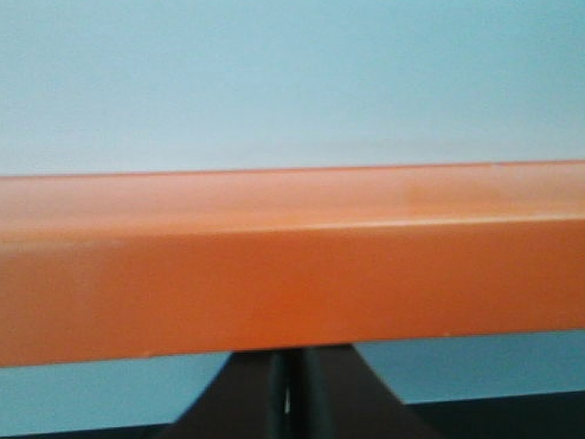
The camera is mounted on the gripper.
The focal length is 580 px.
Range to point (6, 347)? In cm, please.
9.1 centimetres
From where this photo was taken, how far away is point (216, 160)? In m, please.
0.113 metres
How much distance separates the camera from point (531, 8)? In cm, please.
10.5 centimetres
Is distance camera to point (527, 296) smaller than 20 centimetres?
yes
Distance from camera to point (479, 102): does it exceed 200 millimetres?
no
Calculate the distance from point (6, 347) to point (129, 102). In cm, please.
4.6 centimetres
